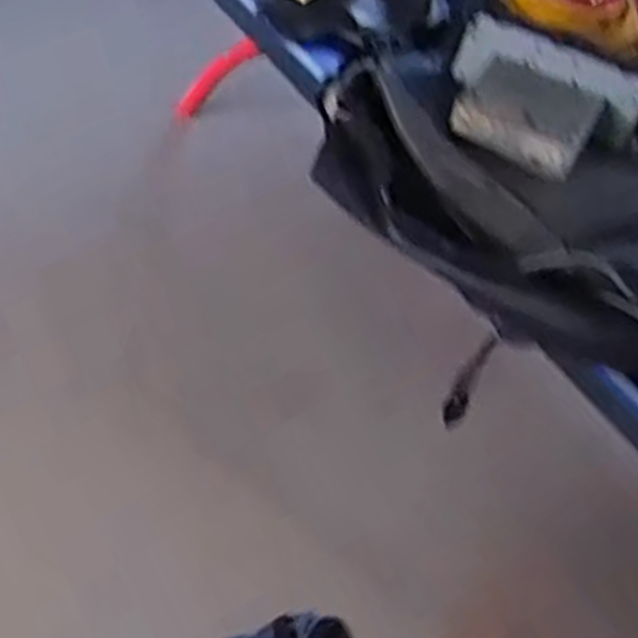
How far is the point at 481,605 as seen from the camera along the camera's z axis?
66.67 inches

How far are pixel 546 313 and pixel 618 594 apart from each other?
0.689 metres

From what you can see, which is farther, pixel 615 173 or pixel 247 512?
pixel 247 512

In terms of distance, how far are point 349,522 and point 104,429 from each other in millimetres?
550

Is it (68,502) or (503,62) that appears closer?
(503,62)

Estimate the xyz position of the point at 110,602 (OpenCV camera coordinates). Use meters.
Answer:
(-0.420, 0.564, 1.727)

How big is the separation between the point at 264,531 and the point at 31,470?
0.501 meters

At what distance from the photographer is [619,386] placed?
3.393 feet

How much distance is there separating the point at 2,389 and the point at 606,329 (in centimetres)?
124.3

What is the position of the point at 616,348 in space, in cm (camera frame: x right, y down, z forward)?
(34.9, 3.3, 103.5)

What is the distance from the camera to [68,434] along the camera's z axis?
70.68 inches

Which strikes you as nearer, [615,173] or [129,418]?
[615,173]

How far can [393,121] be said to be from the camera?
123.4 cm

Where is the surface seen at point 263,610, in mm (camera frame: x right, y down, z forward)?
(-119, 601, 1809)

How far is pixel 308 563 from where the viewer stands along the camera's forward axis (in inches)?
70.83

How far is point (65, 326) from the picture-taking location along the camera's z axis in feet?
5.840

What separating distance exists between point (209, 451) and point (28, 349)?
439 mm

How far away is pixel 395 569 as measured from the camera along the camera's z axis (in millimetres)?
1765

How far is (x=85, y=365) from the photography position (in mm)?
1806

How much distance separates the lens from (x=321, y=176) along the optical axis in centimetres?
127.1

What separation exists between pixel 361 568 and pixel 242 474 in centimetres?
30.5
